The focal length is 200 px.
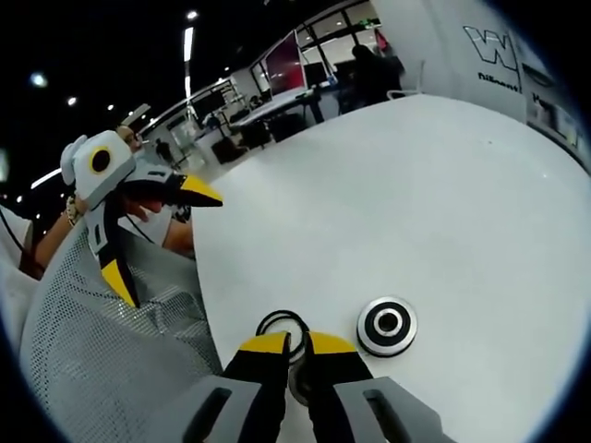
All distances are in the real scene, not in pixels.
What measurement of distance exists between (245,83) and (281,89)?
436.1cm

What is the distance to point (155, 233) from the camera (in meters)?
0.441

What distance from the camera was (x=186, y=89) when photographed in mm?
2948

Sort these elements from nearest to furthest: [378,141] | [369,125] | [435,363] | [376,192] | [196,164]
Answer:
[435,363], [376,192], [378,141], [369,125], [196,164]

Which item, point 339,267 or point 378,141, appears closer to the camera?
point 339,267

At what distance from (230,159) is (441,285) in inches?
134.84

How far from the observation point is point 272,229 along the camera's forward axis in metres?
0.247

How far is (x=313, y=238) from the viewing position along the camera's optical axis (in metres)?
0.212

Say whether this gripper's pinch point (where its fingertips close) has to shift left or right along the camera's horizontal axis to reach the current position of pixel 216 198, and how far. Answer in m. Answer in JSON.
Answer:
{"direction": "left", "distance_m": 0.083}

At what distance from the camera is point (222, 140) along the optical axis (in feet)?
9.327

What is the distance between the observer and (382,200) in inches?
8.56

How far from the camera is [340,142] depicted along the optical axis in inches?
15.24

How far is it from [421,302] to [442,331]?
31mm

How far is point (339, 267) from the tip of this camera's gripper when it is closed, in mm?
68

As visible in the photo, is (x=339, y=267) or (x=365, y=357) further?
(x=339, y=267)

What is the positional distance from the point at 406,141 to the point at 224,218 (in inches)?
14.58

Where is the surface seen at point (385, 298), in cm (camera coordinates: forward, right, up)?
(12.2, 6.1, -4.5)

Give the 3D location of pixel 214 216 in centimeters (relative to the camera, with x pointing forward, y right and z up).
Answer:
(33.2, -15.2, 3.3)

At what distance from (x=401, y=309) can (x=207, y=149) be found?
3.501m

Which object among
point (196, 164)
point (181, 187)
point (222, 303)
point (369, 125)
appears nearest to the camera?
point (181, 187)

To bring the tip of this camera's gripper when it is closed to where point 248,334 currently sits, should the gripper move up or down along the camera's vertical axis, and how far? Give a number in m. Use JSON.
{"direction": "down", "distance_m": 0.028}

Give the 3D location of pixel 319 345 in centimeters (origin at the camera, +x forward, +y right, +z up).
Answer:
(8.6, 1.1, -5.6)

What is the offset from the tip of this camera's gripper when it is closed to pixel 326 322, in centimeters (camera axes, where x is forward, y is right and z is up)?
(1.7, 1.9, -0.8)

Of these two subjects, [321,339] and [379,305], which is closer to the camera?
[321,339]

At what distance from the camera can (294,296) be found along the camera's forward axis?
0.556 ft

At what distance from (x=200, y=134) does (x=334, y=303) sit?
3779mm

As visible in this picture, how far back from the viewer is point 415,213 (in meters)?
0.186
